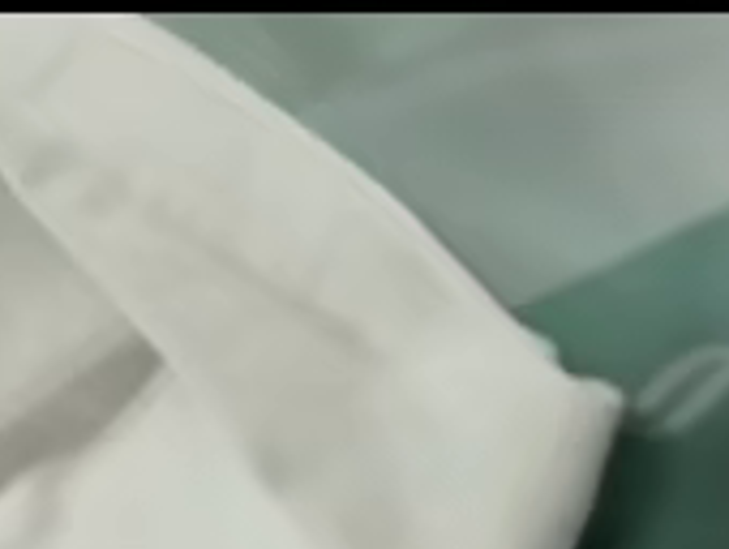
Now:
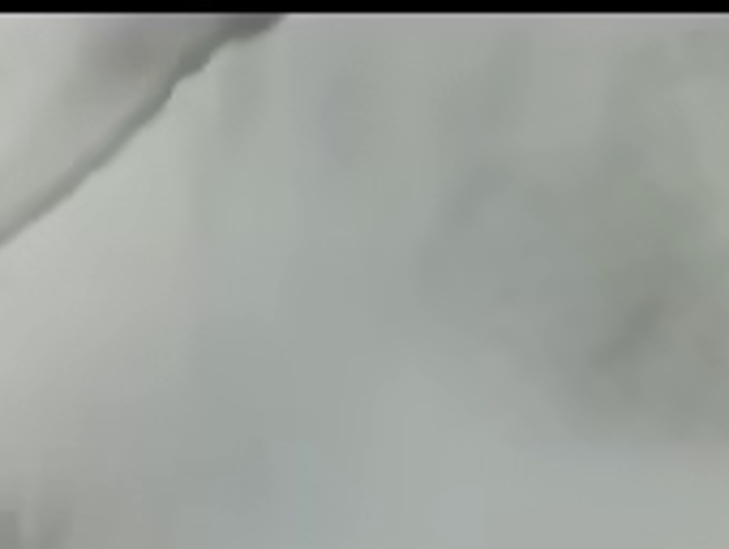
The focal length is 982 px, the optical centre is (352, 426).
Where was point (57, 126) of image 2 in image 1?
out of view
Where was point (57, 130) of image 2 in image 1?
out of view
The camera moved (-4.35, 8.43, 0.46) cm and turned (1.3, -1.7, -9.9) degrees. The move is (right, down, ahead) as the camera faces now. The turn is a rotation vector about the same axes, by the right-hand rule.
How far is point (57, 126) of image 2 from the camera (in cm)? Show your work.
Same point in image 1: out of view, so can't triangulate
Depth ≈ 31.4 cm
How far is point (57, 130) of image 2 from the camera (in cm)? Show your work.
Same point in image 1: out of view, so can't triangulate
Depth ≈ 31.5 cm
